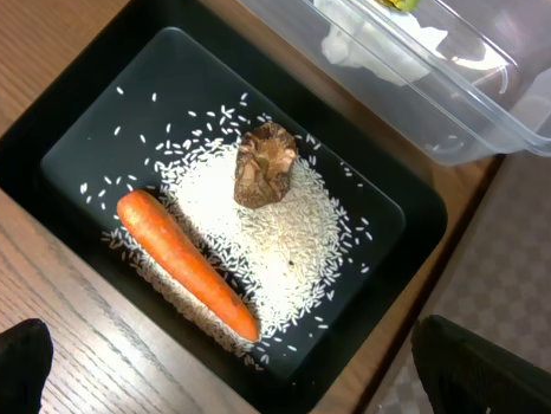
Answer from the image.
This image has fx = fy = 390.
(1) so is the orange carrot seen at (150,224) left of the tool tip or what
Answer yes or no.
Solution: yes
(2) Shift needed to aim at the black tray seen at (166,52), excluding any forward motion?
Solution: 5.4 centimeters left; 4.4 centimeters up
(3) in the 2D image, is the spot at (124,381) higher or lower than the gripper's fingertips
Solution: lower
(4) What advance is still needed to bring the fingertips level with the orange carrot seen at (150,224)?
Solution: 15.6 centimeters
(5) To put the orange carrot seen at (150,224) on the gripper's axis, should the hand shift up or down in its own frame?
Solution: down
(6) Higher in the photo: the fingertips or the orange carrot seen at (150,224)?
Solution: the orange carrot seen at (150,224)
